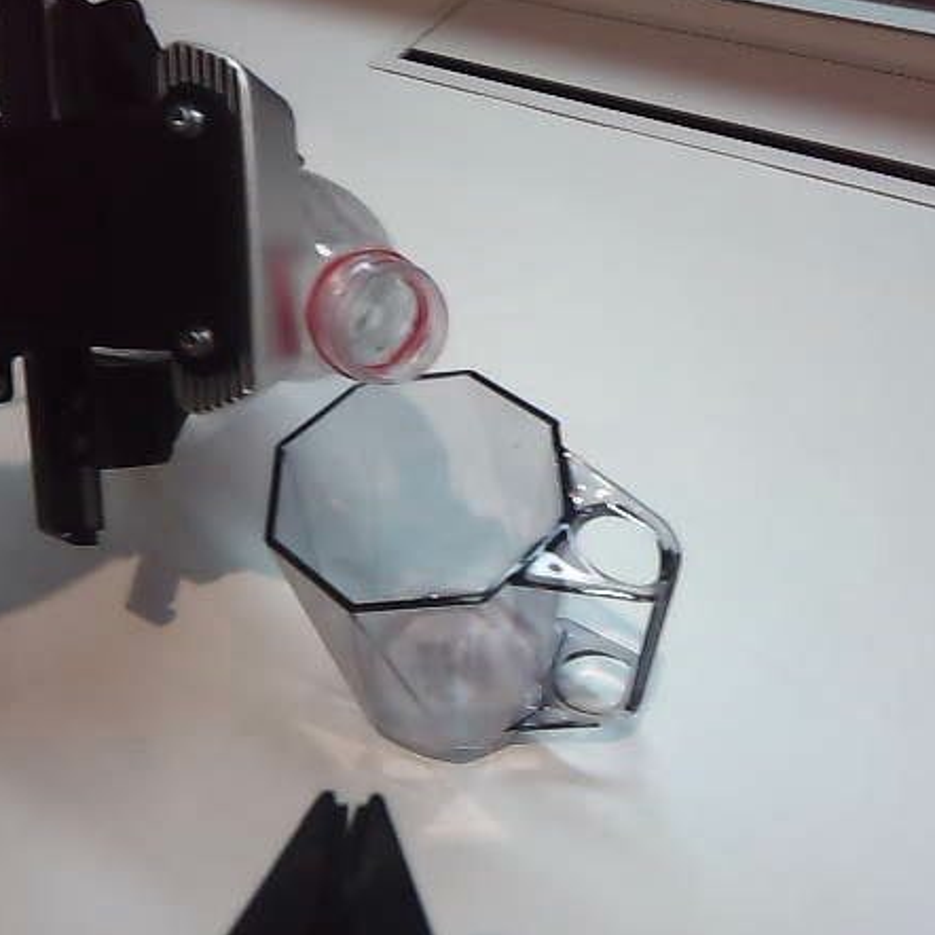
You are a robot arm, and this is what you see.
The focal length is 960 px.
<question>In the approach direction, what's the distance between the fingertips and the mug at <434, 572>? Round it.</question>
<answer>8 inches</answer>
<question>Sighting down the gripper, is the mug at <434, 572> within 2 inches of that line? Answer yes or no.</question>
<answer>No</answer>
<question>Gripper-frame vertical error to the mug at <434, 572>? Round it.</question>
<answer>Down 5 inches</answer>
